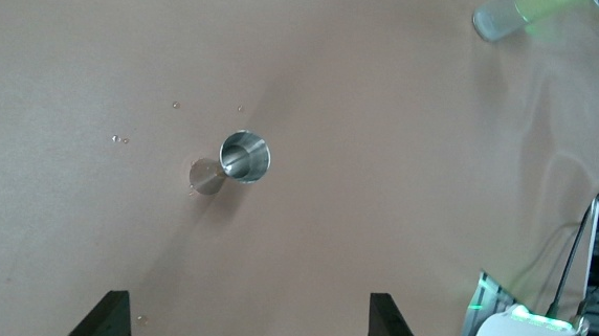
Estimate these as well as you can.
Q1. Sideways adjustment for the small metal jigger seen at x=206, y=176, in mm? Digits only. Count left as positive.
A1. 70

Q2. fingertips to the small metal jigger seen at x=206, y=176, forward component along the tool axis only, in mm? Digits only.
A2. 299

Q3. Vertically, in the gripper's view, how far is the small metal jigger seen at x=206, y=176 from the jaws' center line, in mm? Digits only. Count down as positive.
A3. -2

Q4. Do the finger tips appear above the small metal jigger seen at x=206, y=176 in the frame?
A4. no

